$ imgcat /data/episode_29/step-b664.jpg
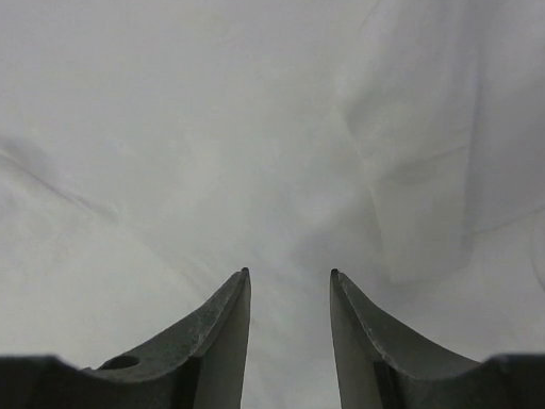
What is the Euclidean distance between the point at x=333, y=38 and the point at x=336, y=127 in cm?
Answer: 3.4
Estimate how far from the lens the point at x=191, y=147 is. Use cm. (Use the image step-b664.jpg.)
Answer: 18.0
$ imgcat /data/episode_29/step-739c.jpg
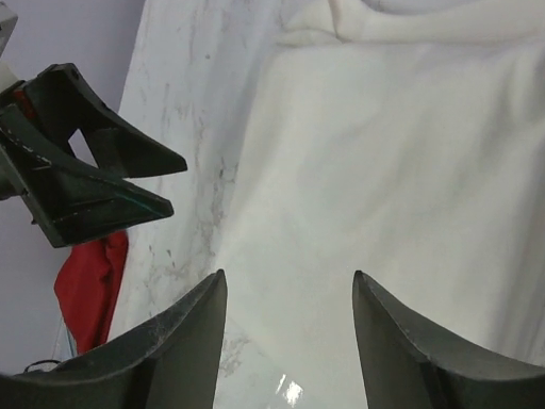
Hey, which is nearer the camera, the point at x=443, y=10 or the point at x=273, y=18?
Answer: point at x=443, y=10
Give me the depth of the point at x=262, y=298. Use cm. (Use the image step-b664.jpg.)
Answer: 19.9
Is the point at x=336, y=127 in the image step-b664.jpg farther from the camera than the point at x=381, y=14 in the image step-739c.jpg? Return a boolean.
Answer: False
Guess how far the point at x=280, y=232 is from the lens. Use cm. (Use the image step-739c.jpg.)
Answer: 32.0
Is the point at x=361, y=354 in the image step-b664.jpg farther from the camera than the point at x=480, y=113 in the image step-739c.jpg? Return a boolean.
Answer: False
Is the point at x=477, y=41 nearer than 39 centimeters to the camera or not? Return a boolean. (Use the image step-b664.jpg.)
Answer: True
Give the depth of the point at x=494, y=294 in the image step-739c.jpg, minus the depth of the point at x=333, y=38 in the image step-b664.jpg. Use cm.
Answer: 2.7
